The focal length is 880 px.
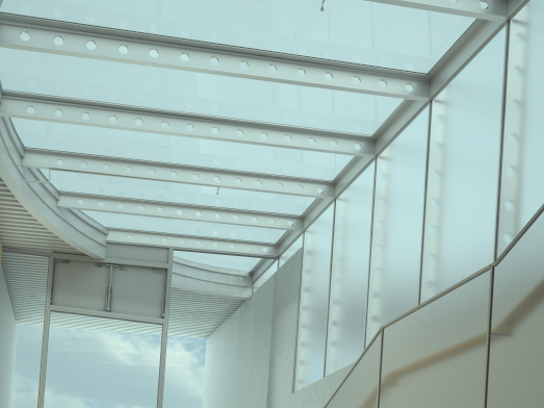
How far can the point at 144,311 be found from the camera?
15752 millimetres

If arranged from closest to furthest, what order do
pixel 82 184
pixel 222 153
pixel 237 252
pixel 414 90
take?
pixel 414 90 → pixel 222 153 → pixel 82 184 → pixel 237 252

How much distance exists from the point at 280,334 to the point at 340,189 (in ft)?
11.2

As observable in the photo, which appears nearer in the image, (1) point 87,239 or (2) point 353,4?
(2) point 353,4

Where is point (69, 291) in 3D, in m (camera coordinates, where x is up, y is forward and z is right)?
(-1.47, 15.55, -3.47)

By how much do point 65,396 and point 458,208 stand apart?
8.56 meters

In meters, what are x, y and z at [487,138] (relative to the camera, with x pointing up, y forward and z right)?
(0.56, 8.65, 1.98)

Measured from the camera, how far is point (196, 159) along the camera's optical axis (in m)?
12.8

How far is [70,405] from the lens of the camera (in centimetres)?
1487

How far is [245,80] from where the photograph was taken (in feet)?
34.5

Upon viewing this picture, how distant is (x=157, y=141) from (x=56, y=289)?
4568 millimetres

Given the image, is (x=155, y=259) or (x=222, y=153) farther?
(x=155, y=259)

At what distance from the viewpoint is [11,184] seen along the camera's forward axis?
40.0ft

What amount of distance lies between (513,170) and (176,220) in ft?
27.3

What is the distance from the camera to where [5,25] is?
938 centimetres

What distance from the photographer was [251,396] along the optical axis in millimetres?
15650

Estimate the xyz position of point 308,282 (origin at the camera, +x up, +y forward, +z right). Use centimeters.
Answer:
(-120, 1424, 57)

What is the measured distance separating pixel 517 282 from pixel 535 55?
4310mm

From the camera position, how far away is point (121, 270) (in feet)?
52.2

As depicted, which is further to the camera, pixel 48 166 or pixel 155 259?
pixel 155 259

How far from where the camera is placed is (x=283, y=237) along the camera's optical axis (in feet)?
53.0

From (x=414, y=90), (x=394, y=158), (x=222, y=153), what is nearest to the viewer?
(x=414, y=90)

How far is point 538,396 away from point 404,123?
24.3ft
